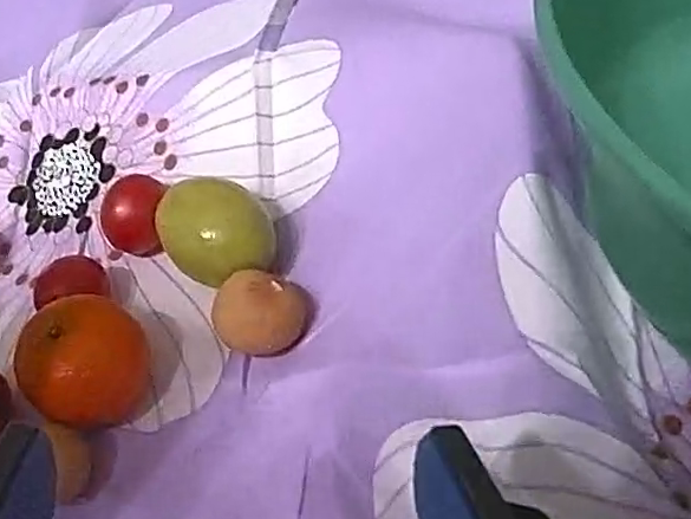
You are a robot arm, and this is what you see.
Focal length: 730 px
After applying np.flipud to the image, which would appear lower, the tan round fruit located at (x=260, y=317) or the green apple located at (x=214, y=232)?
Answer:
The green apple
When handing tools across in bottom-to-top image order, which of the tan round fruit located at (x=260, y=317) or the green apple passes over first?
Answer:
The tan round fruit
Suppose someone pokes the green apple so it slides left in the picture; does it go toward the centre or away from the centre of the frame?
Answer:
Away from the centre
